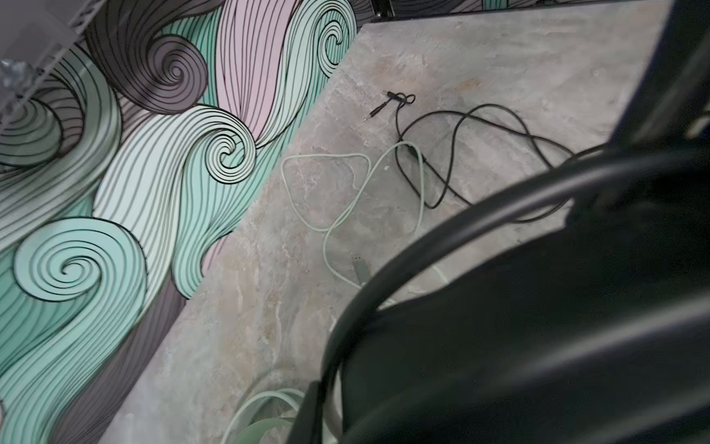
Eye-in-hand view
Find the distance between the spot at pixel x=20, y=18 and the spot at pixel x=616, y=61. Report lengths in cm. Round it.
62 cm
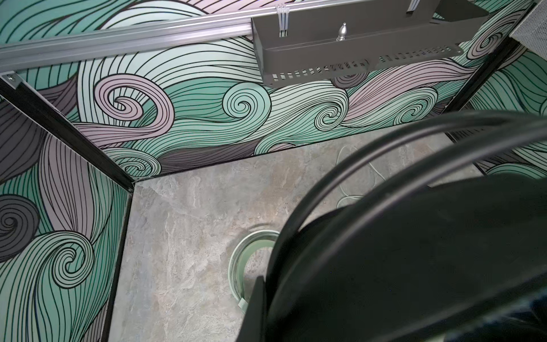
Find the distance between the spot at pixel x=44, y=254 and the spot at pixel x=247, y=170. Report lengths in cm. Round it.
50 cm
